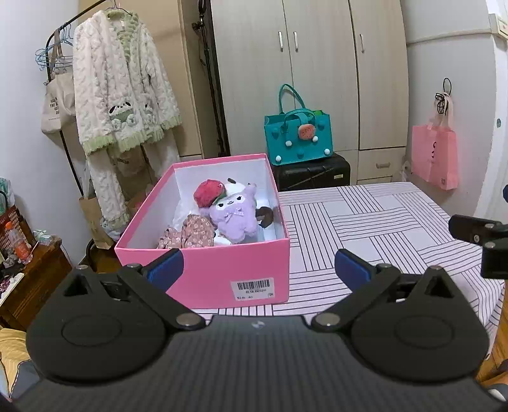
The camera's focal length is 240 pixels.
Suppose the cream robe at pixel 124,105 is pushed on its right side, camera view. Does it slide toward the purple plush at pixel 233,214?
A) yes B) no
B
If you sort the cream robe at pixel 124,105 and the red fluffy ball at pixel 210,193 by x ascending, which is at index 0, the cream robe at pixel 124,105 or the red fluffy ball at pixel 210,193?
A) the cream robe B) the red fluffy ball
A
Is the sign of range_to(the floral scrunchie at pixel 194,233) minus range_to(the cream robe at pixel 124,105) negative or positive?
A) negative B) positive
A
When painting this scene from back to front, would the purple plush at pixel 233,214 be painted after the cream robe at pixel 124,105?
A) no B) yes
B
